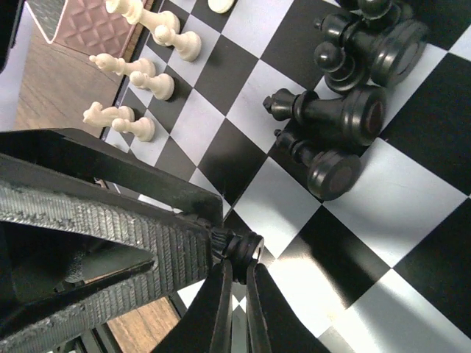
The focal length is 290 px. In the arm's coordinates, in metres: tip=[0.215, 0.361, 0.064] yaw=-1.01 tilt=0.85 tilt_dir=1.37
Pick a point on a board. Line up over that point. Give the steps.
Board: pixel (370, 265)
Spot straight below the gripper: (244, 278)
Gap right in the picture ≈ 0.033 m
Gap up in the picture ≈ 0.004 m
Picture right, in the arm's axes = (cos(yaw), sin(yaw)) = (cos(-1.01), sin(-1.01)) = (0.532, -0.847)
Picture up, in the arm's axes = (-sin(yaw), cos(yaw)) = (0.847, 0.532)
Move = gap right · picture right + gap up · picture up = 0.033 · (0.532, -0.847) + 0.004 · (0.847, 0.532) = (0.021, -0.026) m
Goal = tip + move = (0.215, 0.361) + (0.021, -0.026) = (0.236, 0.335) m
Distance to move = √(0.021² + (-0.026)²) = 0.033 m
Lined up before moving (within 0.02 m)? 0.033 ≥ 0.02, so no
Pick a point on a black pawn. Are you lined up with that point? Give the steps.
Black pawn: pixel (344, 70)
Spot straight below the gripper: (244, 278)
Gap right in the picture ≈ 0.032 m
Gap up in the picture ≈ 0.070 m
Picture right, in the arm's axes = (cos(yaw), sin(yaw)) = (cos(-1.01), sin(-1.01)) = (0.532, -0.847)
Picture up, in the arm's axes = (-sin(yaw), cos(yaw)) = (0.847, 0.532)
Move = gap right · picture right + gap up · picture up = 0.032 · (0.532, -0.847) + 0.070 · (0.847, 0.532) = (0.076, 0.010) m
Goal = tip + move = (0.215, 0.361) + (0.076, 0.010) = (0.291, 0.371) m
Distance to move = √(0.076² + 0.010²) = 0.077 m
Lined up (within 0.02 m)? 0.077 ≥ 0.02, so no
